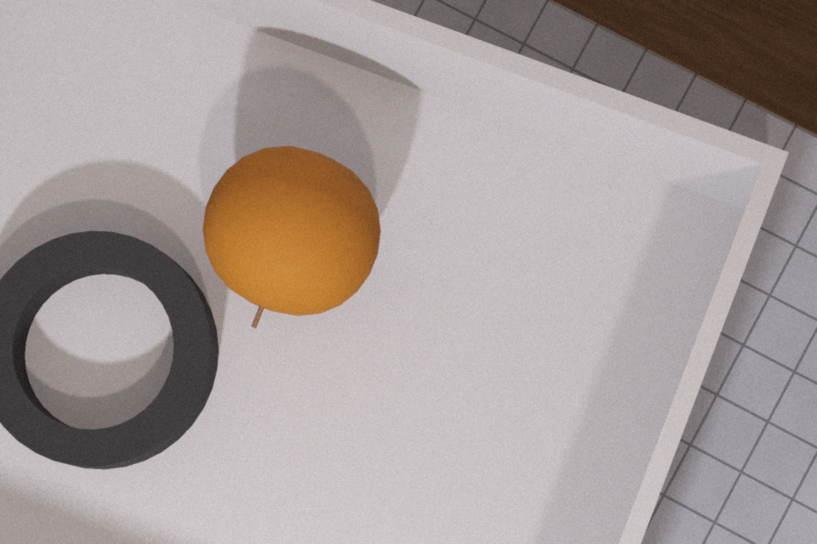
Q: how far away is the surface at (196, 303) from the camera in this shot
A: Around 42.6 inches
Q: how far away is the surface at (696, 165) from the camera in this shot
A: Around 40.6 inches
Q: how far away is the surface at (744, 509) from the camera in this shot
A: Around 42.3 inches
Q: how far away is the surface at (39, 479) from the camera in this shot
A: Around 43.3 inches
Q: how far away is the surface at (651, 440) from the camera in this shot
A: Around 42.5 inches
